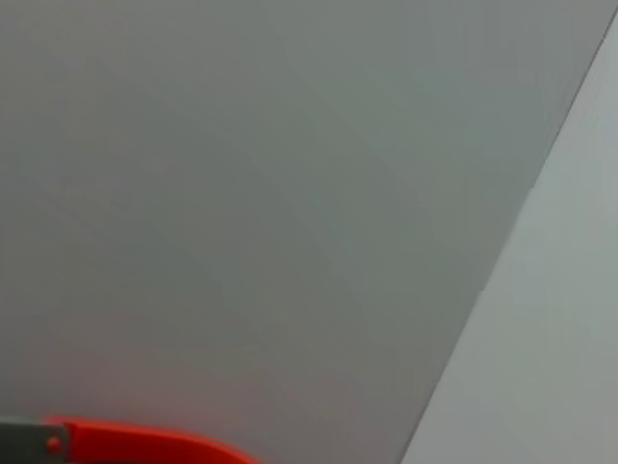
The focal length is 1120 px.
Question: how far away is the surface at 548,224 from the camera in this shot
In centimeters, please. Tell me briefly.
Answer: The camera is separated from the surface at 548,224 by 69.0 cm.

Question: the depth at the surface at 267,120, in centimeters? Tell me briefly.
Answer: From where the picture was taken, the surface at 267,120 is about 63.4 cm away.

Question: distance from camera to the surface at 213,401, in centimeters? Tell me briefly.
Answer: The camera sees the surface at 213,401 at a depth of 67.4 cm.

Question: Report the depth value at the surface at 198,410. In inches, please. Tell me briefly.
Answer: The surface at 198,410 is at a depth of 26.5 in.

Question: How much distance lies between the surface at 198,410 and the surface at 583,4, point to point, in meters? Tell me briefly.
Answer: Measured point to point, the surface at 198,410 and the surface at 583,4 are 0.336 m apart.

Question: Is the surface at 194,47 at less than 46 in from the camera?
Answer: Yes.

